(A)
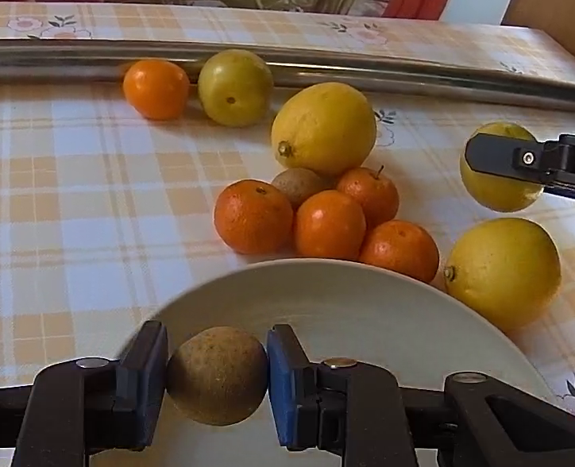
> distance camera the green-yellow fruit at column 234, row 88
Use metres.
0.336 metres
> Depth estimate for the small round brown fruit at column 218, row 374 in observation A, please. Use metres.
0.131 metres
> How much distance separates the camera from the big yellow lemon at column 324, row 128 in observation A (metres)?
0.308 metres
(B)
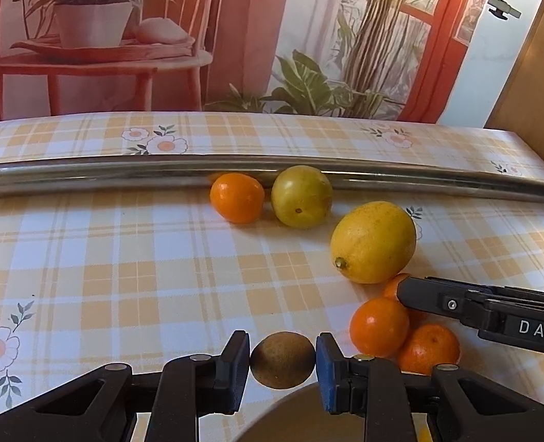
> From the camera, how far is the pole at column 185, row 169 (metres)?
0.288 metres
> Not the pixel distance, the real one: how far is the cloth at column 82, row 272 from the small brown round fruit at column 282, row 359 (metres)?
0.164 metres
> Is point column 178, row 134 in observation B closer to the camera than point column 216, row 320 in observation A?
nope
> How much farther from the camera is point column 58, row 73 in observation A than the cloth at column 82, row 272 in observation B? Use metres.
0.108 metres
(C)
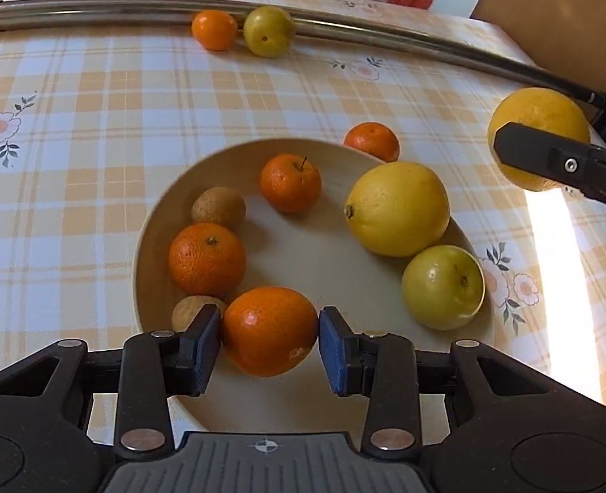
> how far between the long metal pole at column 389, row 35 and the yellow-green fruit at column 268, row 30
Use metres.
0.152 metres
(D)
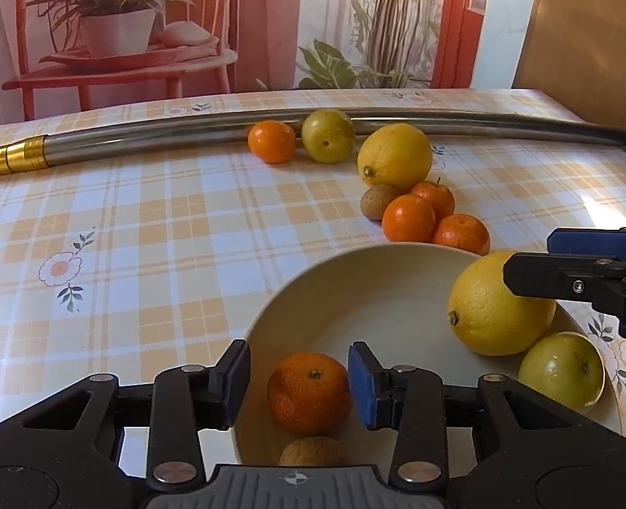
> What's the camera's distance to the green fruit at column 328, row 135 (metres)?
0.325 metres
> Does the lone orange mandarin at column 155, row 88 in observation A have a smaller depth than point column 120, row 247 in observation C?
nope
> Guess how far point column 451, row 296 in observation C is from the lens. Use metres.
0.208 metres
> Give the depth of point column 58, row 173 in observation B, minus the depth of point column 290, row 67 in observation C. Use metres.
-0.087 metres
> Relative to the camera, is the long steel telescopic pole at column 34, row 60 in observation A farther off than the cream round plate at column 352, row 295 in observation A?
yep
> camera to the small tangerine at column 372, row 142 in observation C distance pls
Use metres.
0.279 metres
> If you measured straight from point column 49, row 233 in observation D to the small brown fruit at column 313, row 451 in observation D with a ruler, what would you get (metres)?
0.238 metres
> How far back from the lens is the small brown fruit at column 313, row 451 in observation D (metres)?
0.147 metres
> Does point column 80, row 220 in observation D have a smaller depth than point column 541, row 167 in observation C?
nope
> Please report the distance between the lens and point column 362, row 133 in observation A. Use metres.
0.319 metres
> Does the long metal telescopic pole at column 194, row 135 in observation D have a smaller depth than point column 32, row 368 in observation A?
nope
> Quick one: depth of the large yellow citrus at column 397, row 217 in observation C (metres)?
0.221 metres
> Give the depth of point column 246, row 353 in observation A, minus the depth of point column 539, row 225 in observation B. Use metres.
-0.239 metres
